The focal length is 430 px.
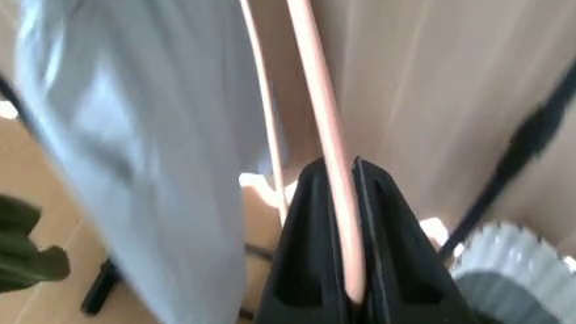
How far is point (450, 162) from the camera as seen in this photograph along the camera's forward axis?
3.016 ft

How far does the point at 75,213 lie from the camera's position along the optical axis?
1.177 meters

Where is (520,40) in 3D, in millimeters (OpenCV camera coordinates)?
(348, -182, 628)

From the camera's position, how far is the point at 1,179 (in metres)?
1.220

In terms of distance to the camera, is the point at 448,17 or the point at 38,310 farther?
the point at 38,310

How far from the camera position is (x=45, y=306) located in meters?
1.063

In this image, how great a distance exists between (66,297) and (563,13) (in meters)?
1.185

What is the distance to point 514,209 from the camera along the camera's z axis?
0.984 metres

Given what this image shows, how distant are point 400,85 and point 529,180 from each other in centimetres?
38.1

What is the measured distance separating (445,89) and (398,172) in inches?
11.87

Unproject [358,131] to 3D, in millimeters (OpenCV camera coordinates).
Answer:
(155, -63, 917)

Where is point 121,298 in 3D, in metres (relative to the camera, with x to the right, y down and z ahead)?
(-0.411, 0.341, 1.065)

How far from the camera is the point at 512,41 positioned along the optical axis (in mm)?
633

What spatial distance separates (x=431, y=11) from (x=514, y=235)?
37.7cm

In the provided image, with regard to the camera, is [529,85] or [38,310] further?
[38,310]

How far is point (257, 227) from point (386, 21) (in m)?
0.608

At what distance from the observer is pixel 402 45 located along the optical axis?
2.284 feet

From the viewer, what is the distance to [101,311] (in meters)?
1.053

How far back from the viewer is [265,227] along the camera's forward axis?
1.078 metres

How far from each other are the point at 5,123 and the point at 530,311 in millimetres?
1437
